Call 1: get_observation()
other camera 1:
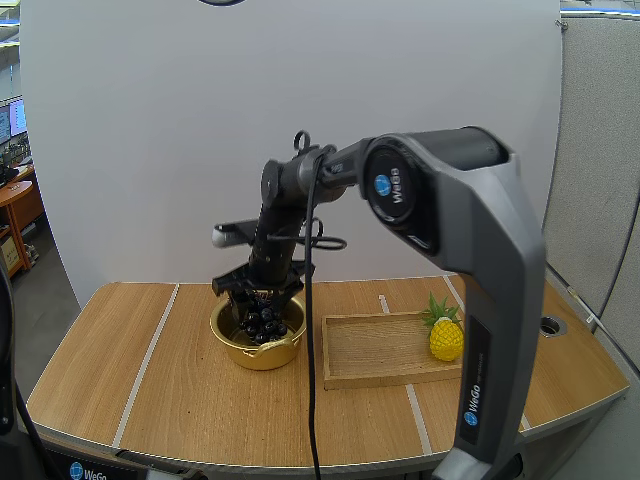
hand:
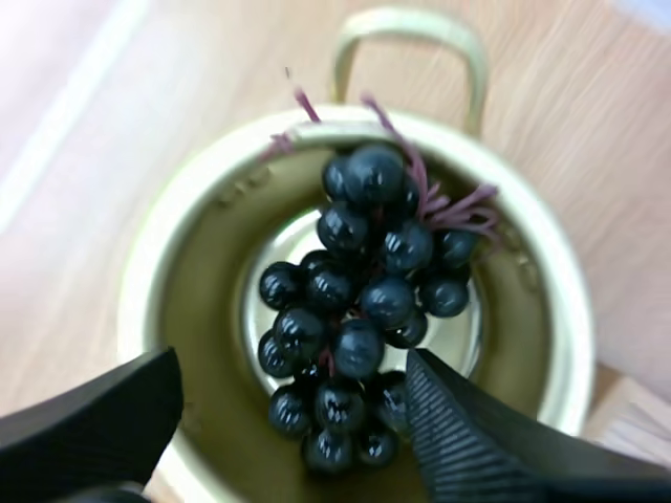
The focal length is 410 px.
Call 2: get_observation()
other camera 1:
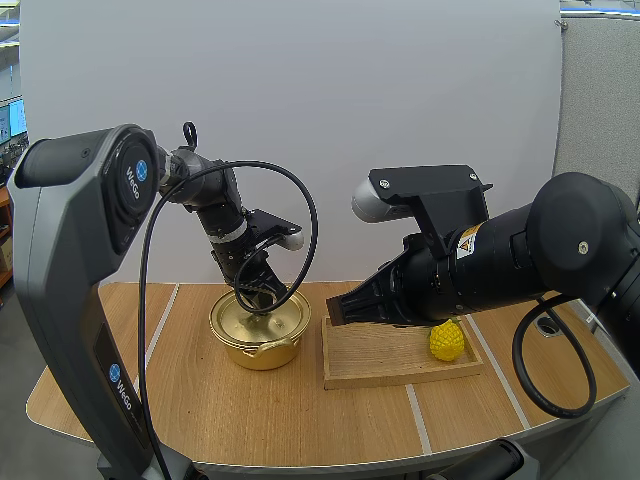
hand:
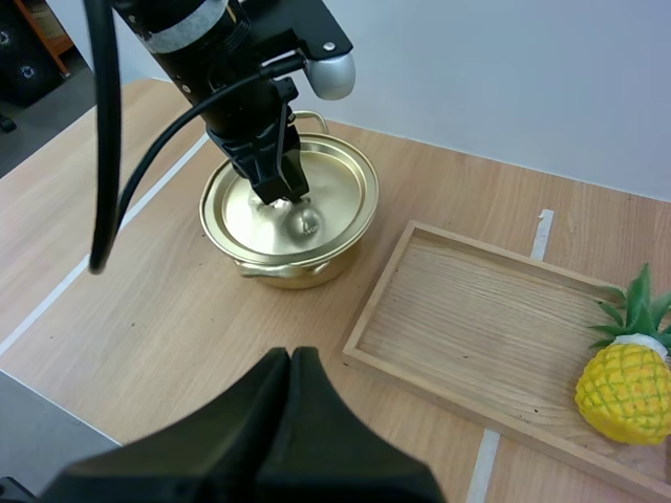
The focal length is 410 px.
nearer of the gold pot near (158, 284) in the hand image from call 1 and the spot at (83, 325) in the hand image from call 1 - the gold pot near (158, 284) in the hand image from call 1
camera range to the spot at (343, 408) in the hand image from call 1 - 13.9cm
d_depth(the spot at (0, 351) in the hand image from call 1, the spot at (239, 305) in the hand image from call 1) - 3.6cm
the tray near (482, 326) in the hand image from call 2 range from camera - 36.1cm
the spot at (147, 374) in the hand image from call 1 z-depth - 9.8cm
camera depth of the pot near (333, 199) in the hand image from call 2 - 37.7cm
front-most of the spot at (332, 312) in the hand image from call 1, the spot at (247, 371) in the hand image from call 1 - the spot at (332, 312) in the hand image from call 1
